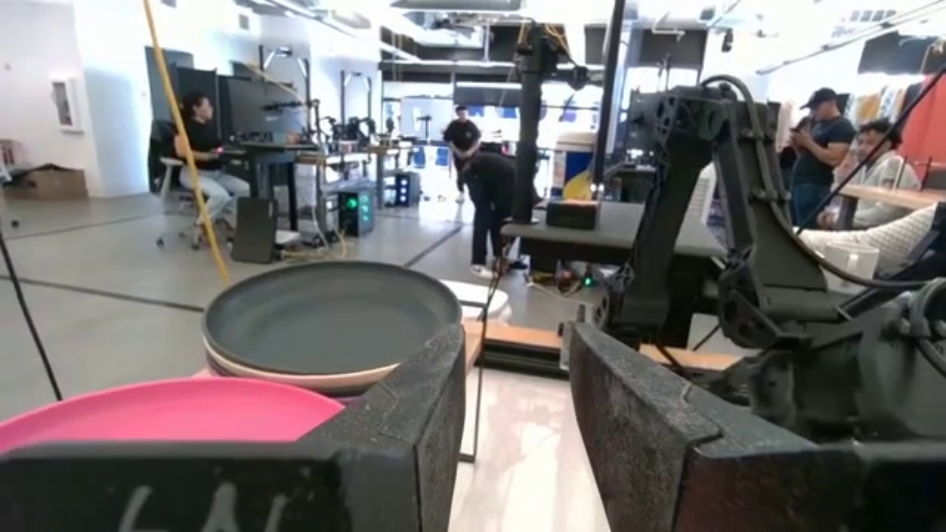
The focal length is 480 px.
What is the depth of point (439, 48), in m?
5.309
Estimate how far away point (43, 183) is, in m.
4.893
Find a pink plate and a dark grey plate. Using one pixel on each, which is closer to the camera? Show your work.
Pink plate: pixel (182, 408), depth ≈ 25.6 cm
Dark grey plate: pixel (327, 318), depth ≈ 41.2 cm
Comparison: 25.6 < 41.2
Answer: pink plate
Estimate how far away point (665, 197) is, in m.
0.561
